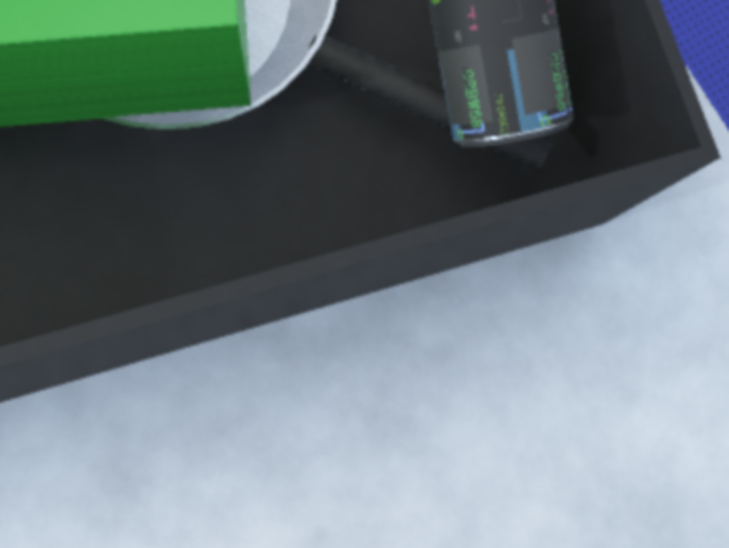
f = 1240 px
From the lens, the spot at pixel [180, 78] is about 699 mm away.
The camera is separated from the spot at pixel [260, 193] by 833 mm.
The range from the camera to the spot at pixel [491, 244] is 780 mm.
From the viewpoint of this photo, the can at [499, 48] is 722 mm away.
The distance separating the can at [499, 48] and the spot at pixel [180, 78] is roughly 186 mm.
